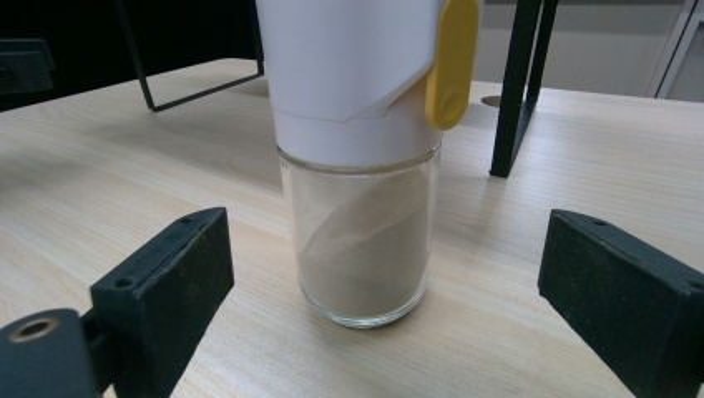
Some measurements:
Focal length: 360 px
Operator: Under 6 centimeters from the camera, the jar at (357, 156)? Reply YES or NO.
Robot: NO
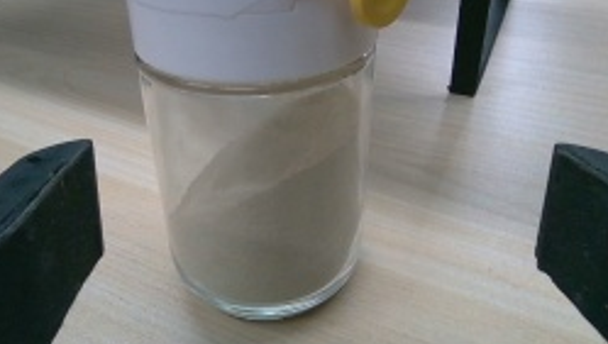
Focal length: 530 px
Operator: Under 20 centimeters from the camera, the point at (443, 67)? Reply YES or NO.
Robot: NO
